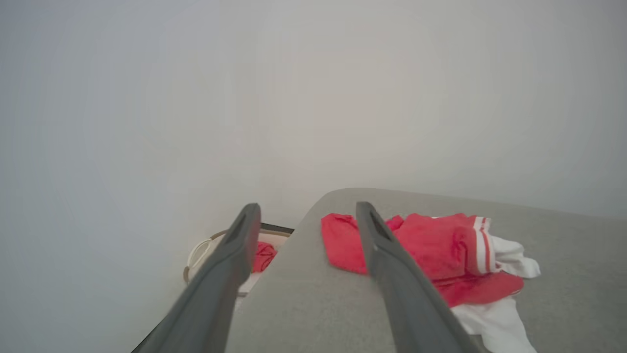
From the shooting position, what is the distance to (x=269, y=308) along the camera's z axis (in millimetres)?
302

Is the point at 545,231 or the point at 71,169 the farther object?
the point at 71,169

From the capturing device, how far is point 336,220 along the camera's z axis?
0.435 meters

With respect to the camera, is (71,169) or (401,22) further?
(401,22)

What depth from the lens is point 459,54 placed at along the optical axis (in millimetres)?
539

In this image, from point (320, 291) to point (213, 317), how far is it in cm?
27.7

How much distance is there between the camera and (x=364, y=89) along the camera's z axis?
65.1cm

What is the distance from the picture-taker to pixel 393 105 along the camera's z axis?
25.22 inches

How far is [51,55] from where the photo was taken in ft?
1.286

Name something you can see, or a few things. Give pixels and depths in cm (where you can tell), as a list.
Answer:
- garment [430, 250]: 24.3 cm
- basket [206, 248]

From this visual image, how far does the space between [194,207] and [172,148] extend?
191mm

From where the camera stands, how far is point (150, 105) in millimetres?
558

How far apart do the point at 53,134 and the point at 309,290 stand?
1.796ft

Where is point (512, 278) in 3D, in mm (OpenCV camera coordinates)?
(219, 100, 253)

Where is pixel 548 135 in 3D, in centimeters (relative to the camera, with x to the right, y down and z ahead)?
(55.1, -12.1, 53.7)

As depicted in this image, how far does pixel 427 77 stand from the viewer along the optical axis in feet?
1.912

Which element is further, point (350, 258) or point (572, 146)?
point (572, 146)

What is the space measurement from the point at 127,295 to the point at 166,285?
10.5 cm
